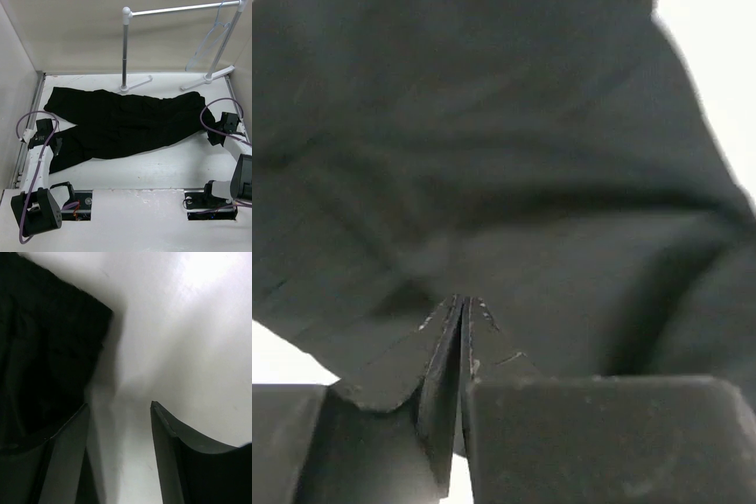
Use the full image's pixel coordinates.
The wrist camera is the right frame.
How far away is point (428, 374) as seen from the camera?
82 mm

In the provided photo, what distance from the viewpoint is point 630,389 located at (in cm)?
3.4

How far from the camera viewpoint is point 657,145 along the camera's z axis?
21.2 centimetres

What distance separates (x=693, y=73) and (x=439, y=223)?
134mm

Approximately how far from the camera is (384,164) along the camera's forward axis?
7.37 inches

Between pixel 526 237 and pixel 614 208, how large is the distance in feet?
0.145

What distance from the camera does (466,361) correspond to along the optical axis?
0.089m

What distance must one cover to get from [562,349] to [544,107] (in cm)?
11.6

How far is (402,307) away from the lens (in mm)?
208

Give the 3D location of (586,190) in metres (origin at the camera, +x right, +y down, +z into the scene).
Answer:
(0.037, -0.028, 0.210)

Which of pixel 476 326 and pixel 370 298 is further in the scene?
pixel 370 298

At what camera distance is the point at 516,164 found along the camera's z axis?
0.652 ft

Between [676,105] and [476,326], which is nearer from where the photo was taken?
[476,326]

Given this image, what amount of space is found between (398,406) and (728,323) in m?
0.239

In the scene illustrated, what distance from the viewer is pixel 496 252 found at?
0.689 ft

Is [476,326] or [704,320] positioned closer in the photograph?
[476,326]

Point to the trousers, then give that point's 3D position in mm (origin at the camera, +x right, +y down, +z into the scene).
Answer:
(461, 157), at (-18, -40, 193)

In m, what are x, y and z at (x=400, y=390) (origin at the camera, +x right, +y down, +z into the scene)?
(-0.017, 0.022, 0.072)
